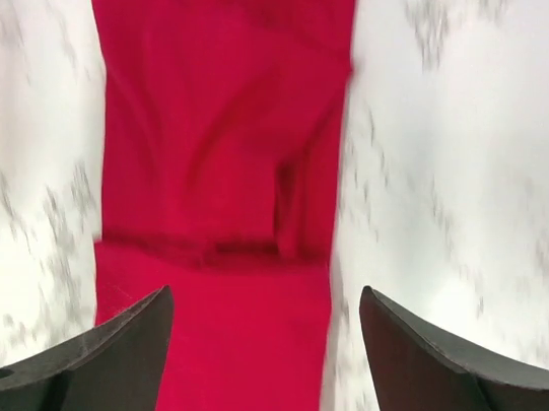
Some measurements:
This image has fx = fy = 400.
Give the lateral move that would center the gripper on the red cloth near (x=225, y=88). 31 mm left
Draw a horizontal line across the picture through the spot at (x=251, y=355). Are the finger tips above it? yes
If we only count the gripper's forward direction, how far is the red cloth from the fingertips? around 209 mm
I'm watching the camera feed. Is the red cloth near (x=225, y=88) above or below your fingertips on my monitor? above
